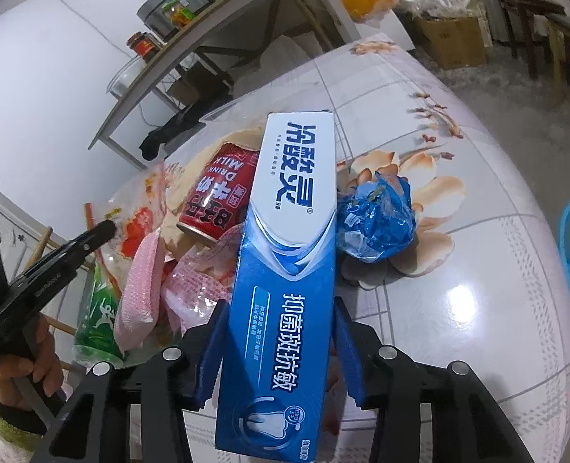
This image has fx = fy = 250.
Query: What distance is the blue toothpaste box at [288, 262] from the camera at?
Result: 5.1 inches
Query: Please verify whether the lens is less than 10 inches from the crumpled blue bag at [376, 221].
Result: yes
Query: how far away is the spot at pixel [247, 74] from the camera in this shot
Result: 43.8 inches
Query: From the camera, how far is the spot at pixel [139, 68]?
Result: 36.9 inches
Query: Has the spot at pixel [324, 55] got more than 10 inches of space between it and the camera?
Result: yes
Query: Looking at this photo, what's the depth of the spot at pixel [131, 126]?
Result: 52.6 inches
